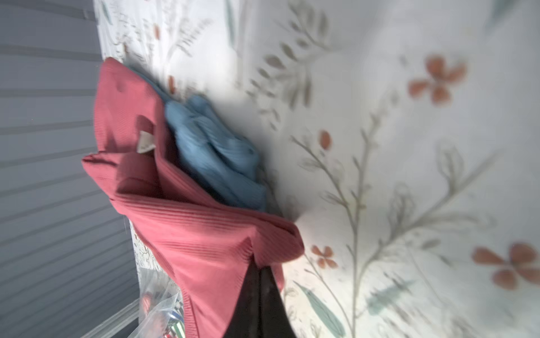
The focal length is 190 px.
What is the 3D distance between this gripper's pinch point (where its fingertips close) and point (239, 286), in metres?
0.02

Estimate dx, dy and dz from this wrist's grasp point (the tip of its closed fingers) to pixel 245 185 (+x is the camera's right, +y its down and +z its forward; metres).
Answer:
(-0.010, -0.041, 0.010)

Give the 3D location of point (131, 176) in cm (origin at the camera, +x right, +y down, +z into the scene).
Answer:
(-7.9, 0.6, 11.6)

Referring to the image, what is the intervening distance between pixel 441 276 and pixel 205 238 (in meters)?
0.10

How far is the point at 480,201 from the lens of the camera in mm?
57

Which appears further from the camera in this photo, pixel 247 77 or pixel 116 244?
pixel 116 244

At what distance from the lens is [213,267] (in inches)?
4.27

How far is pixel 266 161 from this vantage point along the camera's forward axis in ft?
0.37

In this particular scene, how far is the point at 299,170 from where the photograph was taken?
9.8 cm

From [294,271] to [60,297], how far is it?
2.556ft

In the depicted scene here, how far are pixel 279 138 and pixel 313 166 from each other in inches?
0.90

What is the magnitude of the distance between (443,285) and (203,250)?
0.343ft

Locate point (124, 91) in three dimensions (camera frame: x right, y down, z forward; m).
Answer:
(-0.132, -0.066, 0.182)

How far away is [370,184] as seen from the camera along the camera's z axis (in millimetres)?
77

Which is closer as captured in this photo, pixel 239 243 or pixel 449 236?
pixel 449 236

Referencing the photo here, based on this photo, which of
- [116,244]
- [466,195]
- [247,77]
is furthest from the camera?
[116,244]

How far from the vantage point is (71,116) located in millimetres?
335

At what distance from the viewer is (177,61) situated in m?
0.15

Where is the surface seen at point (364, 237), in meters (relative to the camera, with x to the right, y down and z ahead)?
(0.045, 0.029, 0.083)

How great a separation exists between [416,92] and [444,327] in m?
0.08

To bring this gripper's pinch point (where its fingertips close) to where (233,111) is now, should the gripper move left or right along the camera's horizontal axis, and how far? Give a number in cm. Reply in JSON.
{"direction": "left", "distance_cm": 1.9}

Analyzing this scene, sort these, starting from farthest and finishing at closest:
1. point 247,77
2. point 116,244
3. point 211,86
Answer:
point 116,244 → point 211,86 → point 247,77

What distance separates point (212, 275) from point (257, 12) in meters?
0.14

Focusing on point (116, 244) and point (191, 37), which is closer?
point (191, 37)

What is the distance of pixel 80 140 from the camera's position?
36.4cm

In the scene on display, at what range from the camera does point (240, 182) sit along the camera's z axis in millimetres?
105

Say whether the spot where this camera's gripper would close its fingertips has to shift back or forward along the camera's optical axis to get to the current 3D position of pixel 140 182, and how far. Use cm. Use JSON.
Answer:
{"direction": "forward", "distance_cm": 2.2}
